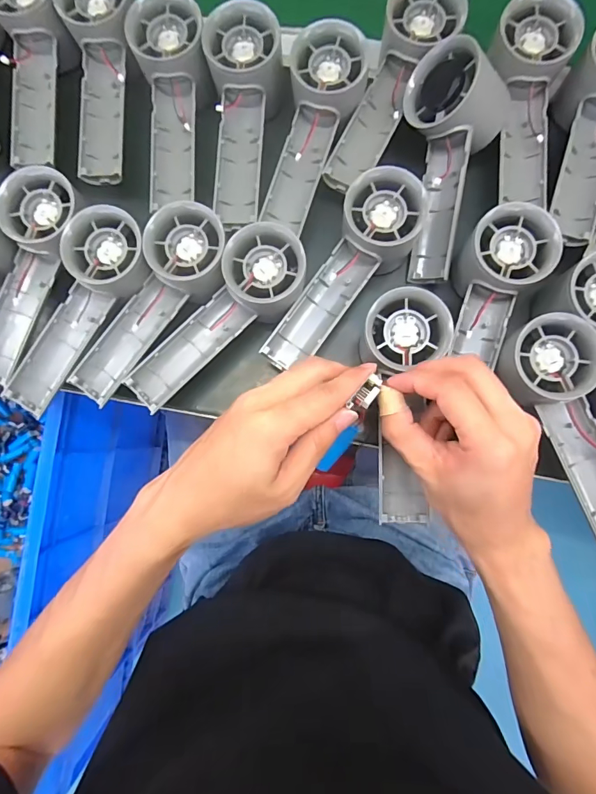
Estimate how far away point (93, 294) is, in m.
0.30
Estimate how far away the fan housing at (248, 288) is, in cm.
31.0
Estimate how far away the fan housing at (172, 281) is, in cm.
31.0
